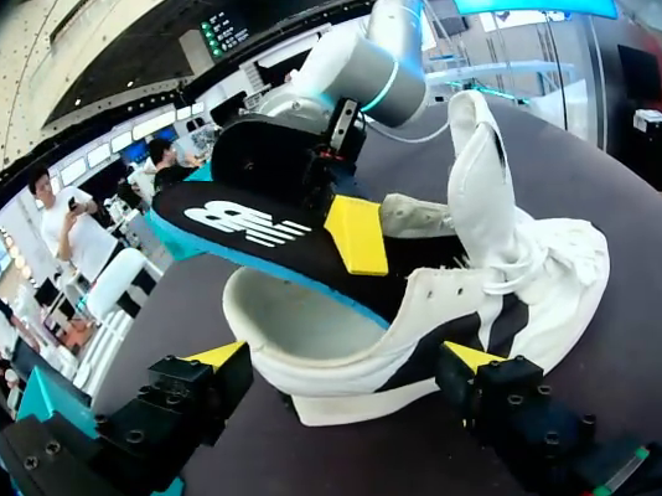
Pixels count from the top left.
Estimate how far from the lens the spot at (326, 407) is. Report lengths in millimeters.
Roughly 159 millimeters
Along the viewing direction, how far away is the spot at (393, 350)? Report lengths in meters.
Roughly 0.112 meters
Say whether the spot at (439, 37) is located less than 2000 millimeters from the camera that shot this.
No
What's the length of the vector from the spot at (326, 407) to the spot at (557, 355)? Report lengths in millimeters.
Roughly 163 millimeters
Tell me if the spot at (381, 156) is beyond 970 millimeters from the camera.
No
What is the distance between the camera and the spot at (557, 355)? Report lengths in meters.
Roughly 0.113 meters
